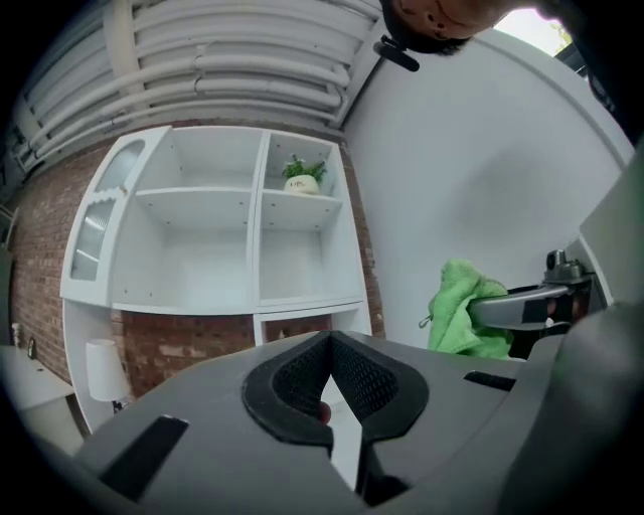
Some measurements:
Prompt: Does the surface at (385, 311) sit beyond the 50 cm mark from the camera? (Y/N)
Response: Y

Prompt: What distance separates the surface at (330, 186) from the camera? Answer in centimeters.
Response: 58.5 cm

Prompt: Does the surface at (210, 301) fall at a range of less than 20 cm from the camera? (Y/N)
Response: N

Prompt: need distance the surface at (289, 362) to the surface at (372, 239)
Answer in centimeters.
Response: 88.8 cm

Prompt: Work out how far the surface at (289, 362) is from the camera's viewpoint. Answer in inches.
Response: 2.5 in

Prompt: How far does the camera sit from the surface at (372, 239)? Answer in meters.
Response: 0.884 m

